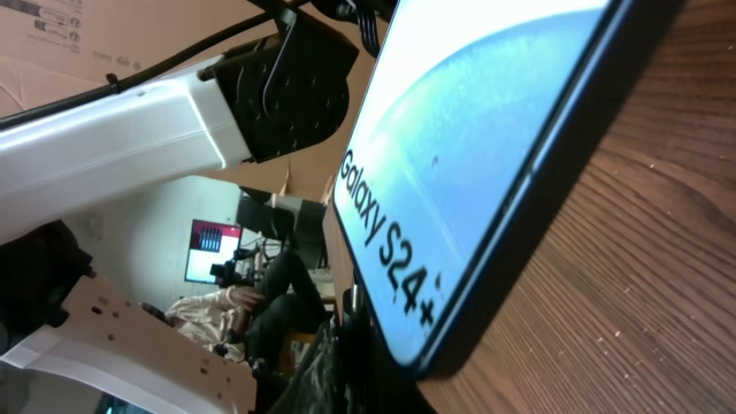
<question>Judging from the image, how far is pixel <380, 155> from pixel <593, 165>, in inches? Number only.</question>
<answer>7.5</answer>
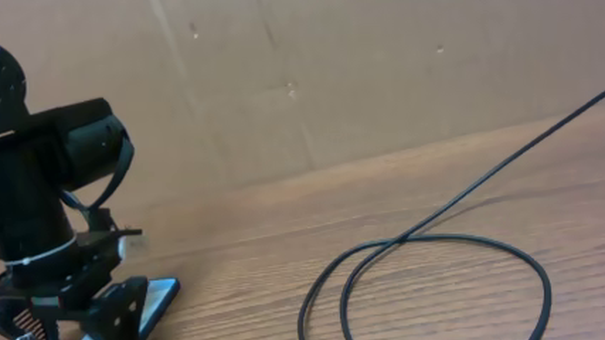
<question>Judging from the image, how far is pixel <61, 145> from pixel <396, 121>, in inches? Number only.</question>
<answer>15.7</answer>
